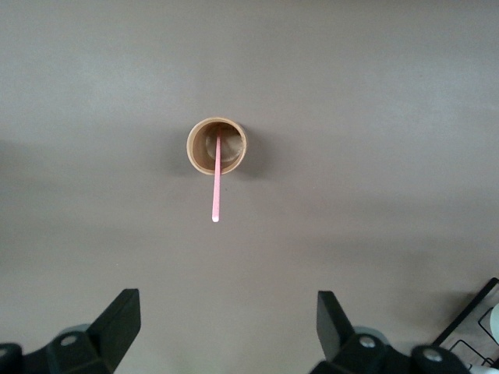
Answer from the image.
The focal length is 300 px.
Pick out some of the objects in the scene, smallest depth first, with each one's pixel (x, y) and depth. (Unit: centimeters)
- pink stick: [216, 199]; 35.9 cm
- black wire rack: [469, 336]; 59.0 cm

